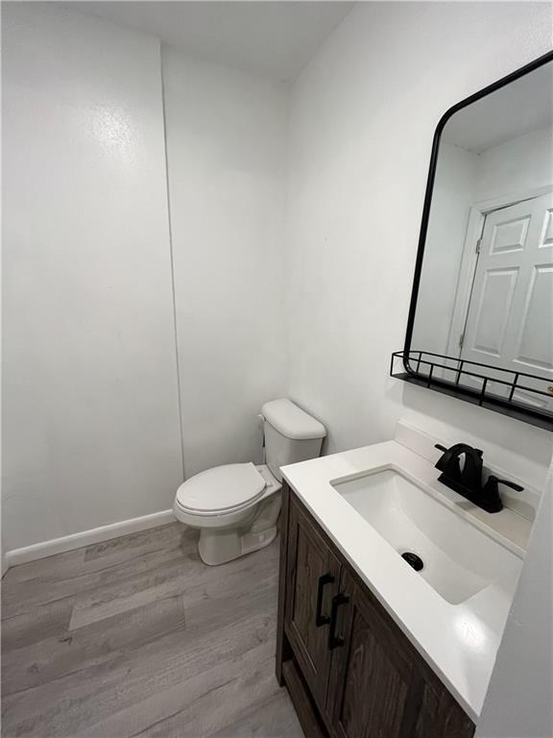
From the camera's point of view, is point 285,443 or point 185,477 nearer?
point 285,443

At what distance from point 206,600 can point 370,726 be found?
96cm

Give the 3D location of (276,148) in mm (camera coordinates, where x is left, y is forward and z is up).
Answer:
(3, 1634, 1227)

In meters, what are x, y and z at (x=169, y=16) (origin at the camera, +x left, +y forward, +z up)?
(0.43, 1.18, 1.42)

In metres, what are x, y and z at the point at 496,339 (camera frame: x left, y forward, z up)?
(-0.61, 0.81, 0.08)

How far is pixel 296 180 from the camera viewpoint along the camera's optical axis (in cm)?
161

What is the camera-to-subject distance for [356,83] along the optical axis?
1153 mm

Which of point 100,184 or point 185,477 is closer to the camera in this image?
point 100,184

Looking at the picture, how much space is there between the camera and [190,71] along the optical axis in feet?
4.59

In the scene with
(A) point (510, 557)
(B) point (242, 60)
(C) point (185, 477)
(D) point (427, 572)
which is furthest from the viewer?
(C) point (185, 477)

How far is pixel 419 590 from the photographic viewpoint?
0.58 meters

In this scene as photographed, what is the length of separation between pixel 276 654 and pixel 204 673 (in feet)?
0.94

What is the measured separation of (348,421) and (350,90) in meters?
1.38

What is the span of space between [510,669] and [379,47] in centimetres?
165

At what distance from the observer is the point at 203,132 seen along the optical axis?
1476 mm

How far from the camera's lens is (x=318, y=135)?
4.59ft

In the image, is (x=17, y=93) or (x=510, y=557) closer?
(x=510, y=557)

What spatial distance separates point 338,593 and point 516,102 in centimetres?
128

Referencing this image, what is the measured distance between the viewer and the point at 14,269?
1.28 m

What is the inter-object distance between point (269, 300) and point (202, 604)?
63.6 inches

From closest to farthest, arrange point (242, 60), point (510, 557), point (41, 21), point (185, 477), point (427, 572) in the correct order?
point (510, 557) → point (427, 572) → point (41, 21) → point (242, 60) → point (185, 477)

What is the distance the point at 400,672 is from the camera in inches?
21.7

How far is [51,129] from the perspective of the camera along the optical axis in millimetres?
1228
